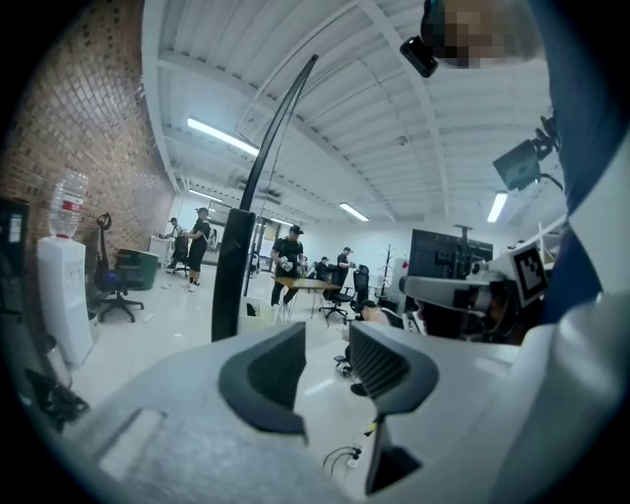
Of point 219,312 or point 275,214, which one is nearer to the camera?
point 219,312

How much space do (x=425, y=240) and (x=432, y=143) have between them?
122.9 centimetres

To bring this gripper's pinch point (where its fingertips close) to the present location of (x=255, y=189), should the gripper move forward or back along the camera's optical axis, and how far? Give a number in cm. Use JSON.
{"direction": "forward", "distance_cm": 9.1}

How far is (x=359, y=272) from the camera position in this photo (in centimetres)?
226.7

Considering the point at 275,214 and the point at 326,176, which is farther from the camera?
the point at 275,214

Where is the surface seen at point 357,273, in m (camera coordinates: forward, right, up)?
(2.308, 0.645, -0.342)

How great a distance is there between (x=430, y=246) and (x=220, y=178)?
184.98 inches

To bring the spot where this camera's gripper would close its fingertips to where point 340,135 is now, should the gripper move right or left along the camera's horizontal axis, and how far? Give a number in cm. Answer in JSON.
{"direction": "right", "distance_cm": 28.8}

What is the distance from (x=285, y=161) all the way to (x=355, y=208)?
2.26 meters

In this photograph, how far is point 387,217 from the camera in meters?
3.88

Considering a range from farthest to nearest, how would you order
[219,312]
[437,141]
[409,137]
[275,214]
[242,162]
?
[275,214] → [242,162] → [409,137] → [437,141] → [219,312]

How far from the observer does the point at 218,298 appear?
16.5cm

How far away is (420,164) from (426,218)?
1.77 metres

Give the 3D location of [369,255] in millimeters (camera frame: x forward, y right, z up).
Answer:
(3922, 1427, -100)

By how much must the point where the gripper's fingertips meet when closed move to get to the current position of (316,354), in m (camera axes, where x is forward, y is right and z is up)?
(1.308, -0.018, -1.066)

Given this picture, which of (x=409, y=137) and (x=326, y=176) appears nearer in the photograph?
(x=409, y=137)

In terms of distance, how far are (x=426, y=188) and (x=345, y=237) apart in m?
2.69

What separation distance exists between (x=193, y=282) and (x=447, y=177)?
16.088ft

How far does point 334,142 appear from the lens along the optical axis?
178.2 centimetres

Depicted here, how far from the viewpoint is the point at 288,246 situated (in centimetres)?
207.9

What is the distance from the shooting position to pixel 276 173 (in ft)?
9.52

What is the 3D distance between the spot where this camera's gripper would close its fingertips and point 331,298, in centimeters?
262.5

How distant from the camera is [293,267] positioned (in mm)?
2115

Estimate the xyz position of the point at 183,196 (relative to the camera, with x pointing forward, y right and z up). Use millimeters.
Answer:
(3569, -4215, 1751)

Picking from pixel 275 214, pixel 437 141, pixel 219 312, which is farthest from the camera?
pixel 275 214

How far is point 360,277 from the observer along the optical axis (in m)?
2.22

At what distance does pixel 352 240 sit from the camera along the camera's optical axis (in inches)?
172.04
